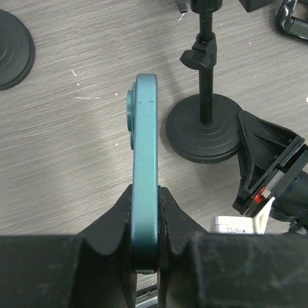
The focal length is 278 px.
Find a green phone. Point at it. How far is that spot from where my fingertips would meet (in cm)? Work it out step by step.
Where the fingertips would meet: at (144, 189), depth ≈ 14.9 cm
Green phone: at (145, 141), depth ≈ 8.9 cm
Ahead = object depth − fingertip depth = 8.9 − 14.9 = -6.0 cm
Right of the fingertips ≈ 0.1 cm
Down from the fingertips ≈ -2.3 cm
Total distance = √(ahead² + right² + down²) = √((-6.0)² + 0.1² + (-2.3)²) = 6.4 cm
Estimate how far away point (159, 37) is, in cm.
41.7
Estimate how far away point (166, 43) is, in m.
0.418
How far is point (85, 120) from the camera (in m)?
0.403
